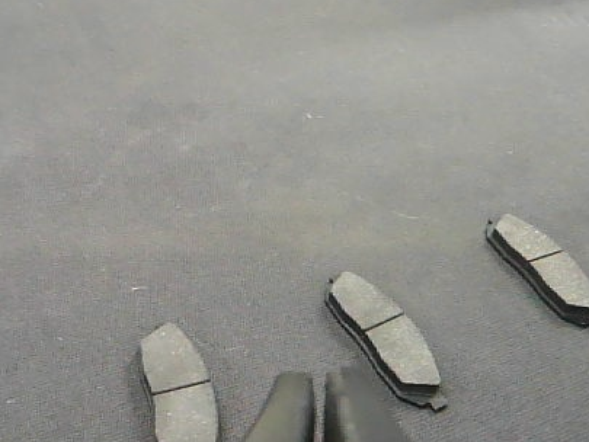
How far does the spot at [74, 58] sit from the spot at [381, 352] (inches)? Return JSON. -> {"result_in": 16.9}
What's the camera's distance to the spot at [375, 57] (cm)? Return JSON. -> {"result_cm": 74.3}
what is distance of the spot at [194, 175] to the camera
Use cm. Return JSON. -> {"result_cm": 56.1}
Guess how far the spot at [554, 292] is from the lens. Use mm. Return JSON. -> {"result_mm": 480}
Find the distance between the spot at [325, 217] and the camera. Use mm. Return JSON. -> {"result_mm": 537}
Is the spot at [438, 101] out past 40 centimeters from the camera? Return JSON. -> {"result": true}
